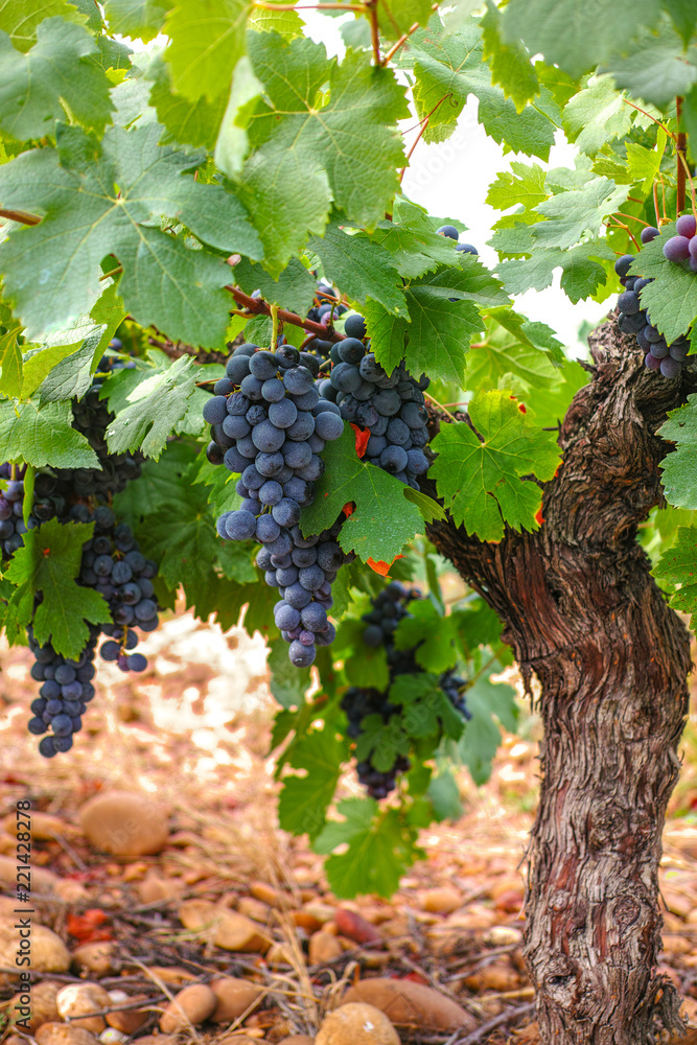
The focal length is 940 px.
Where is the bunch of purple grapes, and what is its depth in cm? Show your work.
Position in the image: (279, 483)
Edges: (254, 345), (307, 665)
Apparent size = √((307 − 254)² + (665 − 345)²) = 324 px
Real size ≈ 16.6 cm
Depth = focal length × real size ÷ apparent size = 940 × 16.6 ÷ 324 = 48.2 cm
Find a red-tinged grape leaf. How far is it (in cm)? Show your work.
Position in the image: (493, 466)
Edges: (487, 539), (500, 390)
Apparent size = √((500 − 487)² + (539 − 390)²) = 150 px
Real size ≈ 8.9 cm
Depth = focal length × real size ÷ apparent size = 940 × 8.9 ÷ 150 = 55.8 cm
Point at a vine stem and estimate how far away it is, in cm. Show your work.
Position in the image: (282, 315)
Edges: (225, 288), (343, 339)
Apparent size = √((343 − 225)² + (339 − 288)²) = 129 px
Real size ≈ 6.8 cm
Depth = focal length × real size ÷ apparent size = 940 × 6.8 ÷ 129 = 49.6 cm
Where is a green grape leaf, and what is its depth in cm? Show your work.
Position in the image: (319, 141)
Edges: (277, 271), (323, 47)
Apparent size = √((323 − 277)² + (271 − 47)²) = 229 px
Real size ≈ 10.4 cm
Depth = focal length × real size ÷ apparent size = 940 × 10.4 ÷ 229 = 42.7 cm
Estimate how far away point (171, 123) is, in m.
0.415
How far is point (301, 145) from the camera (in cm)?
43.3
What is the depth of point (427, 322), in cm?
51.5
